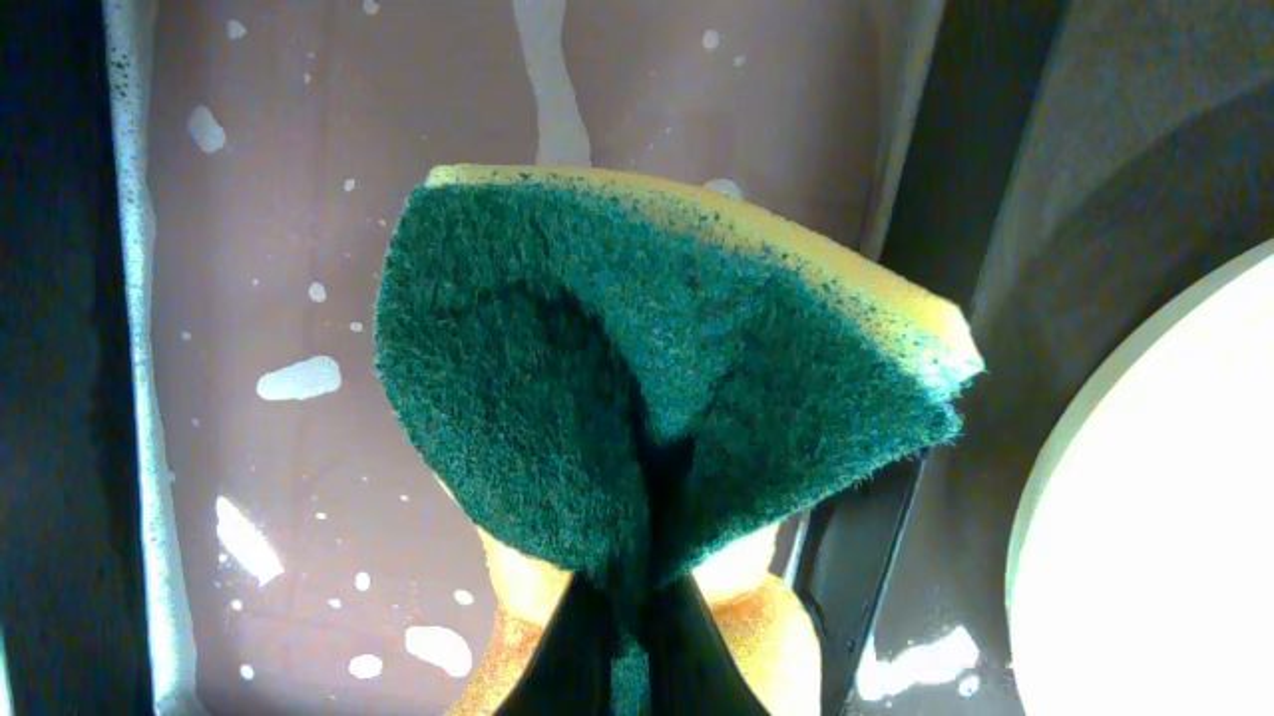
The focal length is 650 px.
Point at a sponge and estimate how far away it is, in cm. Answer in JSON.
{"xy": [661, 366], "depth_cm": 8.3}
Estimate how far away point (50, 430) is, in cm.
15.0
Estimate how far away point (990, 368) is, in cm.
15.1
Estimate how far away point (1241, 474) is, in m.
0.154
